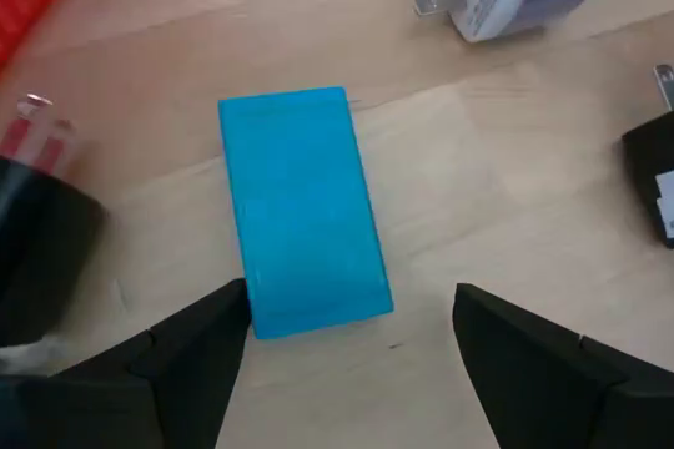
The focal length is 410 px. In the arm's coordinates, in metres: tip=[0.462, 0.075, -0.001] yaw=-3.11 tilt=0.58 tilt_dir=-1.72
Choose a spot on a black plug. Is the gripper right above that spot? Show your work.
Black plug: pixel (672, 183)
Spot straight below the gripper: (348, 299)
Gap right in the image ≈ 0.097 m
Gap up in the image ≈ 0.034 m
Image right, in the arm's axes = (cos(yaw), sin(yaw)) = (cos(-3.11), sin(-3.11)) = (-1.000, -0.032)
Image up, in the arm's axes = (-sin(yaw), cos(yaw)) = (0.032, -1.000)
Move = gap right · image right + gap up · image up = 0.097 · (-1.000, -0.032) + 0.034 · (0.032, -1.000) = (-0.096, -0.037) m
New position = tip + move = (0.462, 0.075) + (-0.096, -0.037) = (0.366, 0.038) m
Distance to move = √((-0.096)² + (-0.037)²) = 0.103 m
Lined up (within 0.02 m)? 0.103 ≥ 0.02, so no
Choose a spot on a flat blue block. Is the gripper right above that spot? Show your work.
Flat blue block: pixel (306, 207)
Spot straight below the gripper: (348, 299)
Gap right in the image ≈ -0.012 m
Gap up in the image ≈ 0.022 m
Image right, in the arm's axes = (cos(yaw), sin(yaw)) = (cos(-3.11), sin(-3.11)) = (-1.000, -0.032)
Image up, in the arm's axes = (-sin(yaw), cos(yaw)) = (0.032, -1.000)
Move = gap right · image right + gap up · image up = -0.012 · (-1.000, -0.032) + 0.022 · (0.032, -1.000) = (0.013, -0.022) m
New position = tip + move = (0.462, 0.075) + (0.013, -0.022) = (0.475, 0.053) m
Distance to move = √(0.013² + (-0.022)²) = 0.026 m
Lined up (within 0.02 m)? 0.026 ≥ 0.02, so no
